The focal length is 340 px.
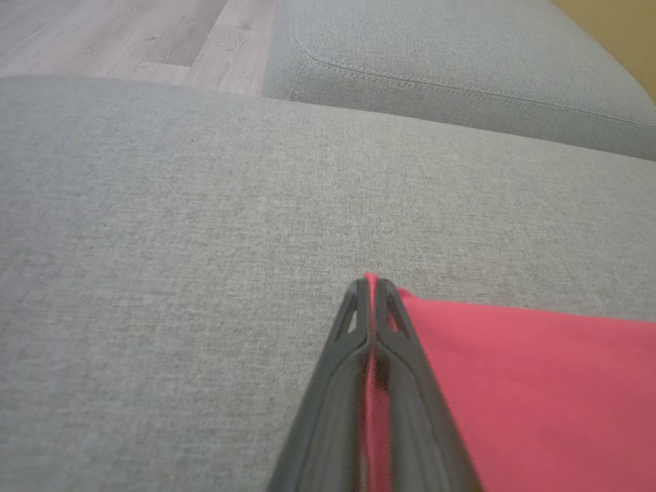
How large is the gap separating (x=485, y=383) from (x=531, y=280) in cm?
6.0

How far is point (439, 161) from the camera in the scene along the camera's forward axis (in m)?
0.20

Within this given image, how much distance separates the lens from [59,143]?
181mm

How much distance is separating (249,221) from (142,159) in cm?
6.9

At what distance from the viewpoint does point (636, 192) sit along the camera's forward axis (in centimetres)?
20.1

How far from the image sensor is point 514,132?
1.273 feet

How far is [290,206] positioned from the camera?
0.16m

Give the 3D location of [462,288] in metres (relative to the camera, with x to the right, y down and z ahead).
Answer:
(0.056, 0.018, 0.134)

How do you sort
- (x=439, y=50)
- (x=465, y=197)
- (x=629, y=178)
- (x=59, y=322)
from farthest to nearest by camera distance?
(x=439, y=50) > (x=629, y=178) > (x=465, y=197) > (x=59, y=322)

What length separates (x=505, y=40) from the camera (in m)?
0.41

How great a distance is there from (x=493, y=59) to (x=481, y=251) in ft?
1.16

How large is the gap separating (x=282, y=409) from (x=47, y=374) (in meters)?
0.07

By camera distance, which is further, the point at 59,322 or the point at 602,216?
the point at 602,216

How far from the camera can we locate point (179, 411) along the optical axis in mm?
101

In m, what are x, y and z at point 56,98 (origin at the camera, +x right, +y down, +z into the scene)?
(-0.159, -0.086, 0.212)

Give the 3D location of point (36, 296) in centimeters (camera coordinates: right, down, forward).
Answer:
(-10.0, 1.8, 12.3)

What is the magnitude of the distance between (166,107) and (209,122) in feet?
0.10

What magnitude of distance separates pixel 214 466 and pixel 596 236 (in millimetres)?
202

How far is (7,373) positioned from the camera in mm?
106

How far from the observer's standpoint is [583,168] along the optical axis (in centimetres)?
21.3

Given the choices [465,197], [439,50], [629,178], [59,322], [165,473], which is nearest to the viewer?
[165,473]

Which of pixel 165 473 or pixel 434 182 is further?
pixel 434 182

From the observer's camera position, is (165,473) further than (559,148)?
No
